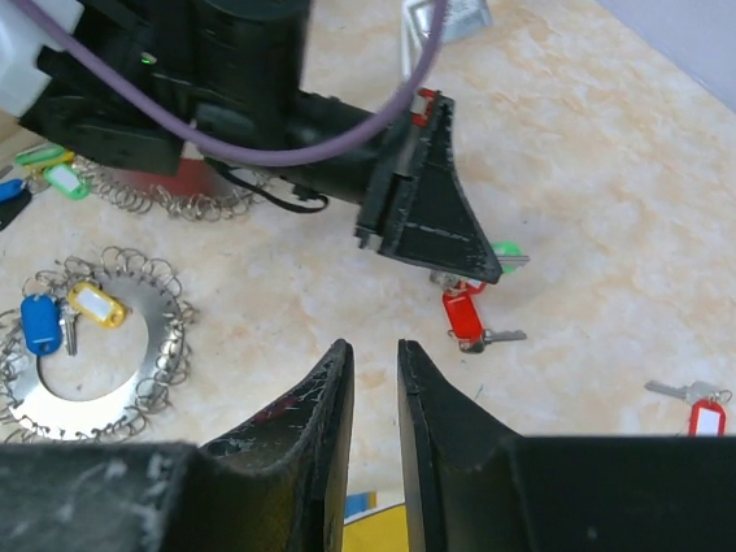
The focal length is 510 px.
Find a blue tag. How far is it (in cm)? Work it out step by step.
Position in the image: (40, 309)
Endpoints: (39, 294), (43, 355)
Size in pixels = sqrt((43 - 39)**2 + (355 - 294)**2) = 61 px
Actual size ~ 4.9 cm
Depth = focal length * actual size / size in pixels = 510 * 4.9 / 61 = 41.0 cm
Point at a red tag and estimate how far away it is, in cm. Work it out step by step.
Position in the image: (706, 413)
Endpoints: (691, 418), (724, 418)
Size in pixels = 724 - 691 = 33 px
Actual size ~ 2.4 cm
Depth = focal length * actual size / size in pixels = 510 * 2.4 / 33 = 37.1 cm
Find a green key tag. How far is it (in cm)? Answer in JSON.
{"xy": [60, 175], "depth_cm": 45.8}
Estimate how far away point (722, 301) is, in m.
0.40
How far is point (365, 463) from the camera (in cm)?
35.6
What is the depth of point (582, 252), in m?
0.42
